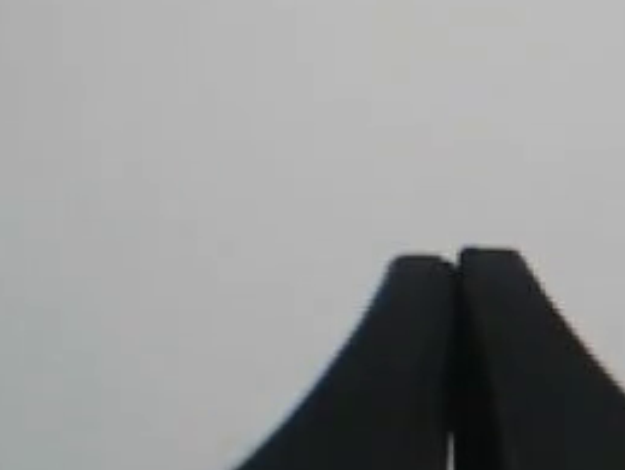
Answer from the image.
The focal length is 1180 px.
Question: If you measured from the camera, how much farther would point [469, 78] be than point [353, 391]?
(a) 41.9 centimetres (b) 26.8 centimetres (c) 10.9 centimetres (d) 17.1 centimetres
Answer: a

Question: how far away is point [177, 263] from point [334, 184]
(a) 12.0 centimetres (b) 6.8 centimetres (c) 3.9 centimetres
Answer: b

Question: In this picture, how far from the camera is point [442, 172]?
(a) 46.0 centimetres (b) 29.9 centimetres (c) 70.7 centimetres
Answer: a

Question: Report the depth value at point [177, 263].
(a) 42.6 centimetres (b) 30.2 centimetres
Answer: a

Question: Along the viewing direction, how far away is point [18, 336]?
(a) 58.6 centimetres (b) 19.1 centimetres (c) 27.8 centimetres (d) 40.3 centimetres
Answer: d

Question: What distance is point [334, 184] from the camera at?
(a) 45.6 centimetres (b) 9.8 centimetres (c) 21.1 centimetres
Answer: a

